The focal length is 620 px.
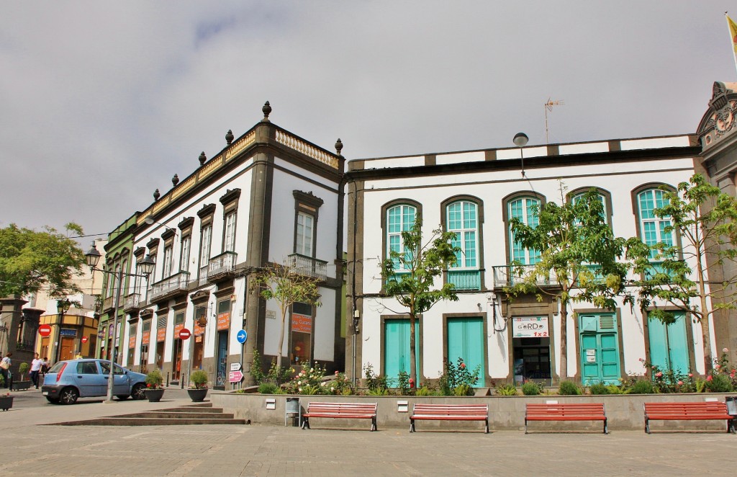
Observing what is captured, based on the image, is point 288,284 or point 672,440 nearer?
point 672,440

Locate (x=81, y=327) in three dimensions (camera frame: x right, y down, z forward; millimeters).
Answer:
(-24542, 7606, 53375)

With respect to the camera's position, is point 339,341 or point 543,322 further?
point 339,341

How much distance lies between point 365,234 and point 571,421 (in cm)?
1101

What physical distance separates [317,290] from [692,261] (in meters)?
14.8

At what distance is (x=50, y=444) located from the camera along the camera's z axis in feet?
36.3

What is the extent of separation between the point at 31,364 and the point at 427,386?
77.7ft

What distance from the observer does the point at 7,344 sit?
30.1m

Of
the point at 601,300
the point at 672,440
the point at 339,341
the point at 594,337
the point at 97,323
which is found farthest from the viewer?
the point at 97,323

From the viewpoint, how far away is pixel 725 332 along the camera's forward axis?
64.8 feet

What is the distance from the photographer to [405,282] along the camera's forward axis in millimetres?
17688

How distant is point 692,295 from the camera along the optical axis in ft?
54.6

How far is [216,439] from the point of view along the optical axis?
41.6 ft

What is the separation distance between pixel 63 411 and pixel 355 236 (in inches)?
437

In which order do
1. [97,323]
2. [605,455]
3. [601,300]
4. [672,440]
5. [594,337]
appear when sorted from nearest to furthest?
[605,455], [672,440], [601,300], [594,337], [97,323]

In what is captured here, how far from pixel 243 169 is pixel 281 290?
6.80 metres

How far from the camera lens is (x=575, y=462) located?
31.8ft

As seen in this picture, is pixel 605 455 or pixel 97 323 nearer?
pixel 605 455

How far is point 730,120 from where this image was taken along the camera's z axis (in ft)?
65.7

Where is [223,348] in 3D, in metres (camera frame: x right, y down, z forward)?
(-6.25, 4.73, 26.88)

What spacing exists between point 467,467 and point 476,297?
504 inches

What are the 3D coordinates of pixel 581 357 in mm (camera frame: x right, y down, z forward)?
(7056, 3915, 20625)

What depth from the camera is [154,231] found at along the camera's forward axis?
123ft
